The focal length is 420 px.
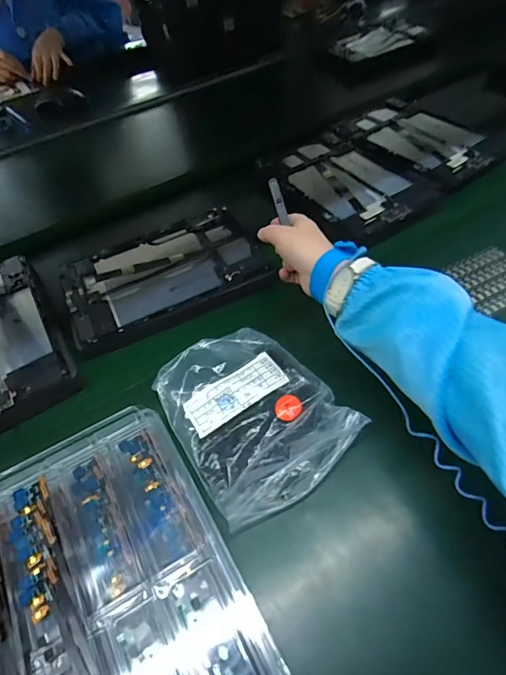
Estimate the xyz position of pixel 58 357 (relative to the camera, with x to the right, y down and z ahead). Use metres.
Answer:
(-0.207, 0.021, 0.443)

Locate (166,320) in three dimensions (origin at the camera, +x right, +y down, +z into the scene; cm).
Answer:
(-9.8, -1.9, 46.9)

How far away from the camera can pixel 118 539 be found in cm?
32.3

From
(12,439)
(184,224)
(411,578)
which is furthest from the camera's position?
(184,224)

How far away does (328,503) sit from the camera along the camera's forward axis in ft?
1.131

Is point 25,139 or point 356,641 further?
point 25,139

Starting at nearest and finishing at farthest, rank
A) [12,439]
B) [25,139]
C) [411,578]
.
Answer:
[411,578]
[12,439]
[25,139]

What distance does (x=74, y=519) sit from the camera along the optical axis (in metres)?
0.325

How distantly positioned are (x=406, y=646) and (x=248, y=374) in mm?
238

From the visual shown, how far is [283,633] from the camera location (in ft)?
0.977

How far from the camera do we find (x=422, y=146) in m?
0.626

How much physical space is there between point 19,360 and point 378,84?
1.101 m

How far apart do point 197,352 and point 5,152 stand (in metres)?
0.732

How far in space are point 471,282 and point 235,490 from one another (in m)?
0.358

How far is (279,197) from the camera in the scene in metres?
0.438

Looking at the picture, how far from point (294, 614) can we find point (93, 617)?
5.54 inches

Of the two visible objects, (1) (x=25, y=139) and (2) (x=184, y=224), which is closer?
(2) (x=184, y=224)

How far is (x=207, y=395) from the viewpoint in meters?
0.390

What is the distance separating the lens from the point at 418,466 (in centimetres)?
34.0

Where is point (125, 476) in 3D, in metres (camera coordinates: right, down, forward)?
(-0.106, 0.116, 0.345)

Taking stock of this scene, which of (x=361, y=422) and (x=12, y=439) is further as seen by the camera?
(x=12, y=439)

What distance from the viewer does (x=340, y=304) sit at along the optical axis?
0.358 metres

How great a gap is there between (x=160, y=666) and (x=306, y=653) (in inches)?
3.93
